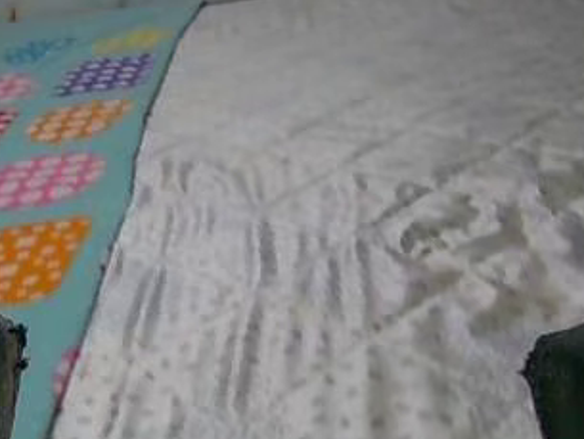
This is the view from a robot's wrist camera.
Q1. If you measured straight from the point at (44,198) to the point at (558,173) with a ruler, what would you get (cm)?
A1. 44.3 cm

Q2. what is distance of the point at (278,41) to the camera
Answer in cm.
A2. 110.5 cm

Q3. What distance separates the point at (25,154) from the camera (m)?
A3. 0.824 m

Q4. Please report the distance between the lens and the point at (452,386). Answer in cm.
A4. 41.5 cm

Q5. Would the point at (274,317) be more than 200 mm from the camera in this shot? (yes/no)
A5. yes

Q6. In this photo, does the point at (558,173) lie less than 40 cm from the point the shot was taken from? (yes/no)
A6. no

